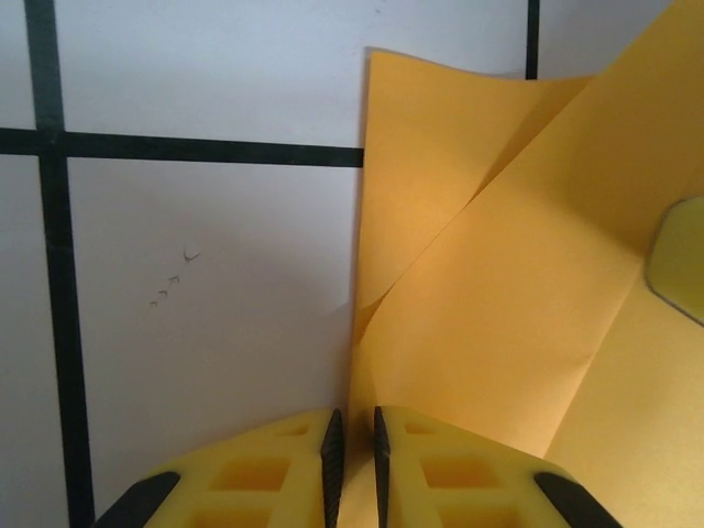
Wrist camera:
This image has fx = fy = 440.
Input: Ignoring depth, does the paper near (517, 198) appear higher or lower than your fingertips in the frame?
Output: The paper near (517, 198) is higher in the frame.
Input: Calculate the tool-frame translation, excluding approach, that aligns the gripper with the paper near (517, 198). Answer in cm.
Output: The alignment correction needed for the paper near (517, 198) in the gripper's frame is 3.8 cm to the right and 4.1 cm up.
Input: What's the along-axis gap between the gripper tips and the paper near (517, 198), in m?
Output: Ignoring sideways offset, the paper near (517, 198) is ahead of the fingertips along the gripper's pointing direction by 0.032 m.
